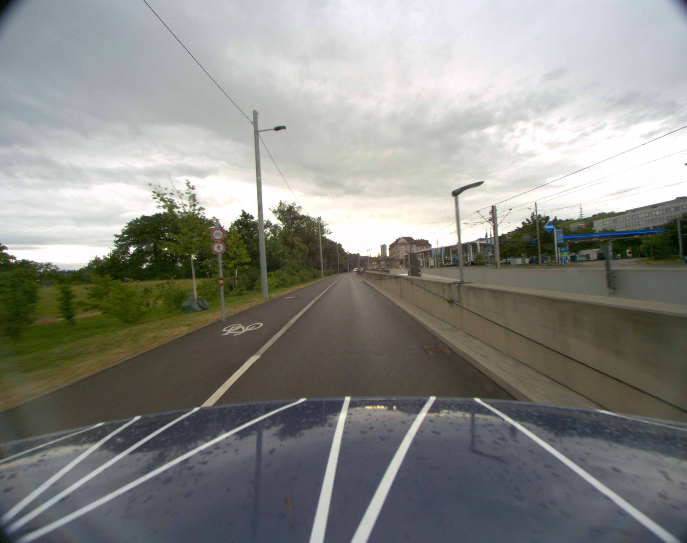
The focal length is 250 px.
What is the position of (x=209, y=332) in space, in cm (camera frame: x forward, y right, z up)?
(738, -389, -176)

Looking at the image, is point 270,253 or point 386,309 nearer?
point 386,309

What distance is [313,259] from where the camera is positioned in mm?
60973

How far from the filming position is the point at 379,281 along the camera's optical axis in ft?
63.4

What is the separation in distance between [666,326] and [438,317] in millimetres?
9896

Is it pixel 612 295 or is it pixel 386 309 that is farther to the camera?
pixel 612 295

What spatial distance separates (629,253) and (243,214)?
89440 millimetres

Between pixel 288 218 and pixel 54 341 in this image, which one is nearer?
pixel 54 341

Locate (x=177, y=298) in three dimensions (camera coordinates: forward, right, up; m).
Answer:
(12.43, -8.09, -1.31)

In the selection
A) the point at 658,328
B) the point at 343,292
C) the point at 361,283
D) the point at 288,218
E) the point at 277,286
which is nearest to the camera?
the point at 658,328

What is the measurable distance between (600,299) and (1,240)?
9783 centimetres

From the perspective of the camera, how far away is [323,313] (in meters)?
9.75

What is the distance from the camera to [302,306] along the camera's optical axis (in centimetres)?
1150

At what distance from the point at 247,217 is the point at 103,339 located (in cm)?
2169

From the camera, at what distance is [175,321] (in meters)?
9.17

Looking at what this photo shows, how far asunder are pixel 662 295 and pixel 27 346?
67.4 ft

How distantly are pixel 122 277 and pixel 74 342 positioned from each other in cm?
8478

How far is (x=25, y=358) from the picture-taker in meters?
5.68

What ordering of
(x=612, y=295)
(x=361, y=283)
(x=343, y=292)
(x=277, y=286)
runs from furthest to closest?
1. (x=361, y=283)
2. (x=277, y=286)
3. (x=343, y=292)
4. (x=612, y=295)

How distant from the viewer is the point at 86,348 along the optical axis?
245 inches

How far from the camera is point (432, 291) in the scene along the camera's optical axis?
22.5ft

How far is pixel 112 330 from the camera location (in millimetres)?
8706

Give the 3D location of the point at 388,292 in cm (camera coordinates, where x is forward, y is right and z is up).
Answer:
(1498, 270, -123)
